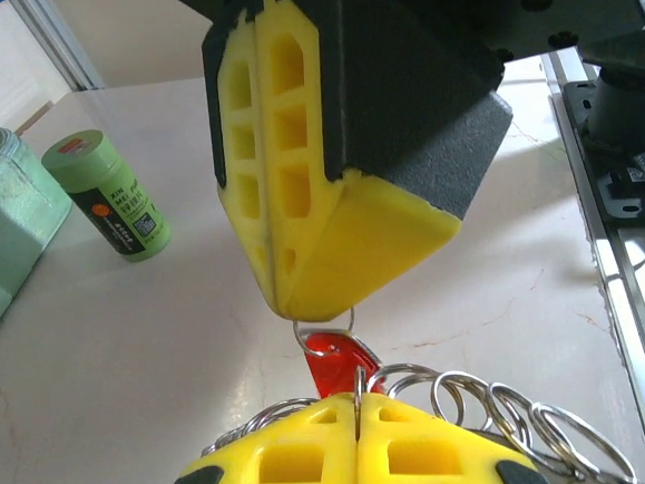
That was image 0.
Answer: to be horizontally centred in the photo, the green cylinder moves right.
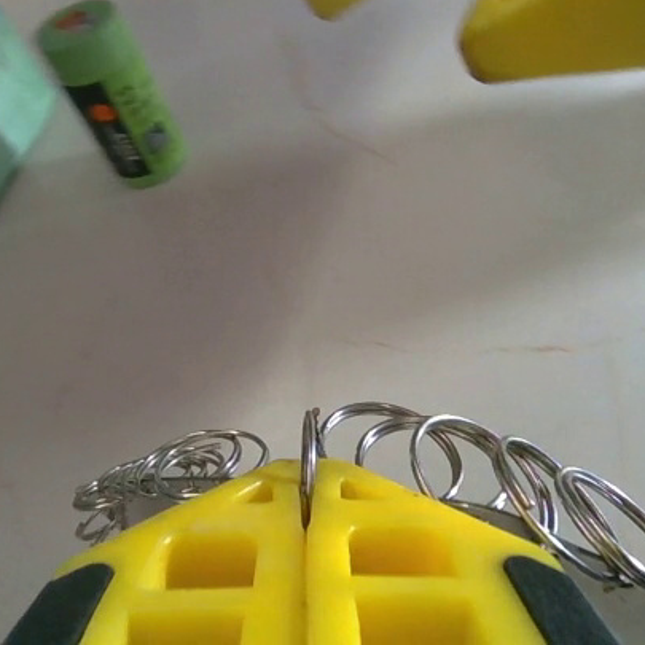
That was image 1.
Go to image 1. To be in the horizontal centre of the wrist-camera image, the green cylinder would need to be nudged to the right.
